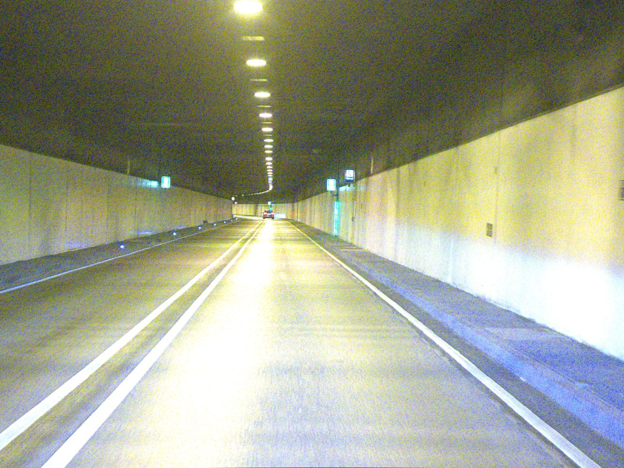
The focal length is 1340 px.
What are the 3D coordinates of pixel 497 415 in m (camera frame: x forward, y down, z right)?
(9.98, 1.35, 1.39)

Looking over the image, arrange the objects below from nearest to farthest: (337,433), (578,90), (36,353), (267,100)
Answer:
(337,433), (36,353), (578,90), (267,100)

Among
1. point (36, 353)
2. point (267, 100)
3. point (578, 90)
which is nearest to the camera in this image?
point (36, 353)

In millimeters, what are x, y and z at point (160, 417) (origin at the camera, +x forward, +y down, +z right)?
(9853, 1346, -1119)

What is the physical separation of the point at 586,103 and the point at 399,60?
1545cm

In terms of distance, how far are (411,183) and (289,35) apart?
12368mm

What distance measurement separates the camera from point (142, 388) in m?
11.3

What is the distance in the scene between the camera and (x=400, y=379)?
12.1 m

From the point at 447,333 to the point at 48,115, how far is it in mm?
20155

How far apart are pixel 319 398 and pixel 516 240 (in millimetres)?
8947

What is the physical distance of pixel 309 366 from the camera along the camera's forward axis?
13.0 m

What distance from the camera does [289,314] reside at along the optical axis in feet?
62.9

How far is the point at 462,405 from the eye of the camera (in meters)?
10.5

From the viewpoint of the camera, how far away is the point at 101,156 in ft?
146

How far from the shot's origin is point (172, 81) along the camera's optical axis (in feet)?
118

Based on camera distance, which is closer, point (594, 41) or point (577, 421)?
point (577, 421)

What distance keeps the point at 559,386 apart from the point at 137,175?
148 feet

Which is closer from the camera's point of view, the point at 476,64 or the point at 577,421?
the point at 577,421

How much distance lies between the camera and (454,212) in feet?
88.7

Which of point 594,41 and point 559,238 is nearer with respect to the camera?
point 594,41

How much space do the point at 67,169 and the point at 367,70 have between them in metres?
9.88

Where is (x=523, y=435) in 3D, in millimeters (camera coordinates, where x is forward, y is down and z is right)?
(9098, 1364, 1443)

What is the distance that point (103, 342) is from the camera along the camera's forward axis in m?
15.1
